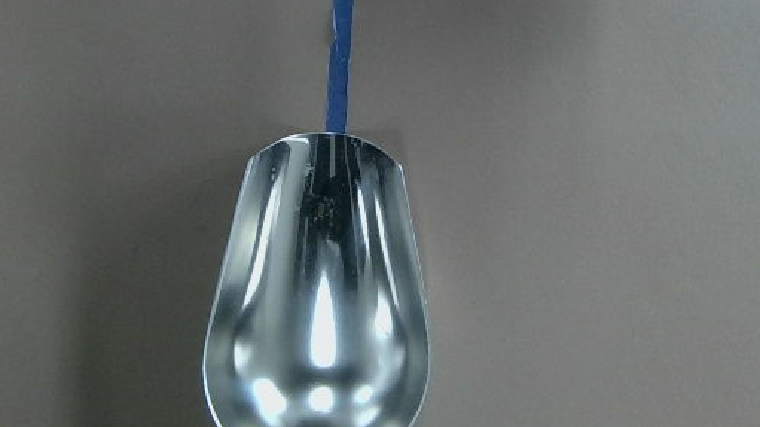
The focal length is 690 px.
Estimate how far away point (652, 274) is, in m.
0.341
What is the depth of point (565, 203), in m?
0.339
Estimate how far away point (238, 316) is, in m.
0.311
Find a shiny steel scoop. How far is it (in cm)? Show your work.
Position in the image: (316, 369)
Edges: (213, 307), (424, 307)
Size in the image = 424 − 213 = 211 px
Physical size ≈ 9.5 cm
Depth = focal length × physical size / size in the image = 690 × 9.5 / 211 = 31.1 cm
